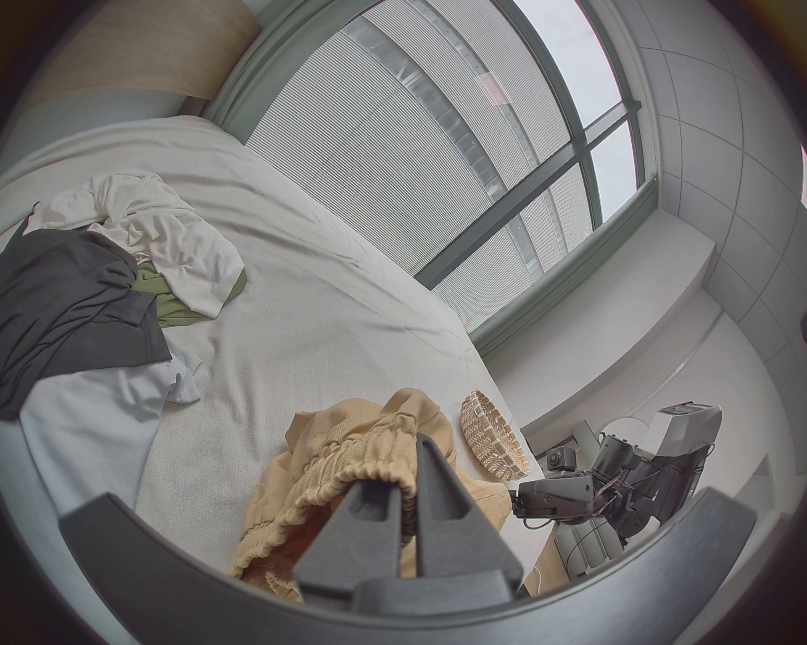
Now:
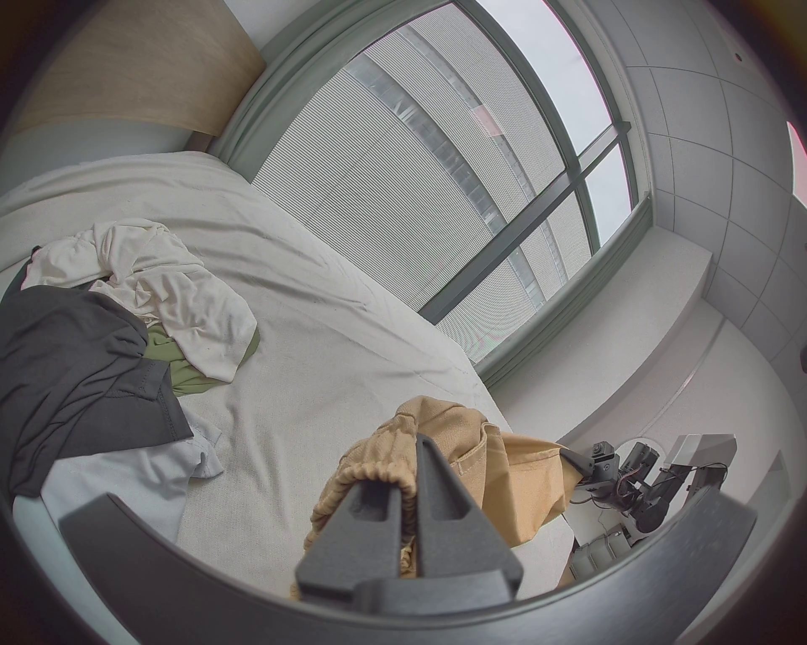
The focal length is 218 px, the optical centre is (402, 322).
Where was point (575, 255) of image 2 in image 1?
[576, 228]
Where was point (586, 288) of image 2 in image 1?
[585, 263]
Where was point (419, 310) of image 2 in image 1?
[413, 275]
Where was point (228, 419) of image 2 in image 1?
[210, 350]
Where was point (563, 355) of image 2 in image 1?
[558, 328]
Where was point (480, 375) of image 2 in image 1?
[474, 342]
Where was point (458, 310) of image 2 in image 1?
[454, 276]
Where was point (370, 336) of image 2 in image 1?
[361, 290]
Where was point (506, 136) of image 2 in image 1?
[513, 106]
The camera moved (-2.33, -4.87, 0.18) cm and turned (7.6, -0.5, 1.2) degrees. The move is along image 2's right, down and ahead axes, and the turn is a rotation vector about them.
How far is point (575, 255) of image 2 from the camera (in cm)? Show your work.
In image 1: (576, 228)
Lens distortion: too large to triangulate
Depth ≈ 153.9 cm
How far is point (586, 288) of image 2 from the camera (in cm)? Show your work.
In image 1: (585, 263)
Lens distortion: too large to triangulate
Depth ≈ 160.4 cm
